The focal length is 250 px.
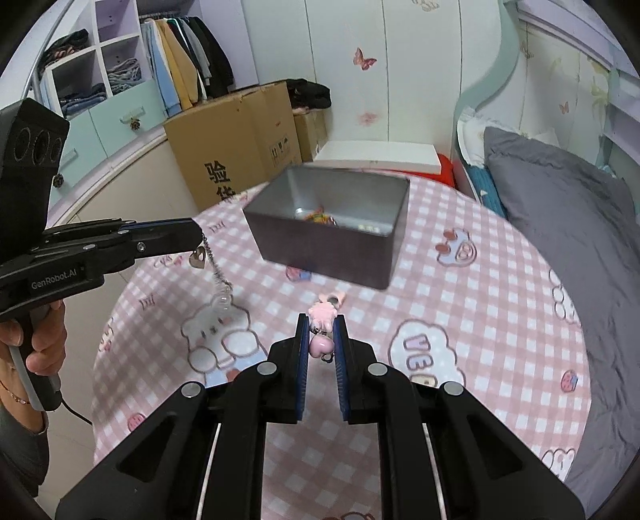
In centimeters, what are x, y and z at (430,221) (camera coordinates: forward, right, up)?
(27.5, 13.4, 4.8)

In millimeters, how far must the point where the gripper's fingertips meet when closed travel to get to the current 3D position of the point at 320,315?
8

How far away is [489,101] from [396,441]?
1.491 m

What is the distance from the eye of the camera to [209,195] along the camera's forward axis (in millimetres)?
978

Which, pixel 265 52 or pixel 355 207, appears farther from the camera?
pixel 265 52

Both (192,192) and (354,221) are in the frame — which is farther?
(192,192)

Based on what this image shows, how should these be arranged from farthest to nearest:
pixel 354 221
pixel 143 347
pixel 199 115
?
1. pixel 199 115
2. pixel 354 221
3. pixel 143 347

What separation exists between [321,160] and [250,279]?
3.428ft

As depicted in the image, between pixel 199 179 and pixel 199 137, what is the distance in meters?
0.212

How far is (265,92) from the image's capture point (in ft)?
2.346

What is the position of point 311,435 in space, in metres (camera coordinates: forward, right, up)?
(0.142, -0.005, -0.121)

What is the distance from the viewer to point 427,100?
1014mm

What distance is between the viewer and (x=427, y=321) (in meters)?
0.190

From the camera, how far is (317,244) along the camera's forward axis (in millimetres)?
211

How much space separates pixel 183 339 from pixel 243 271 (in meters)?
0.099

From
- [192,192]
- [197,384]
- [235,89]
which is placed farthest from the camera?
[235,89]

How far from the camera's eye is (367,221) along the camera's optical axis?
28.7 cm

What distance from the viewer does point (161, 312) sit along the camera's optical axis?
0.234 m

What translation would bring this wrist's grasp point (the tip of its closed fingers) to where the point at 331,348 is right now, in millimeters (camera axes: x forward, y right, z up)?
(-12, 5, -7)

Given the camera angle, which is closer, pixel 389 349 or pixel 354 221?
pixel 389 349

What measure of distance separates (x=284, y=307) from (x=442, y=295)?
0.477 ft

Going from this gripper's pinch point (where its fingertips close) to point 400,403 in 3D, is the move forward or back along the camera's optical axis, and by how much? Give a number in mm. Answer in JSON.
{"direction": "back", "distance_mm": 68}

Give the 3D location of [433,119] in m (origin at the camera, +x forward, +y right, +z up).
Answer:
(1.084, 0.622, 0.767)

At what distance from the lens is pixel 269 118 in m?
0.767

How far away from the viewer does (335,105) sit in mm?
1188

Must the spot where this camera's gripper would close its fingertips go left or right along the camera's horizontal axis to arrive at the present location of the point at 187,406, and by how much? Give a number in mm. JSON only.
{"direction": "left", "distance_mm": 40}

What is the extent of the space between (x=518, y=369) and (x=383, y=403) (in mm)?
170
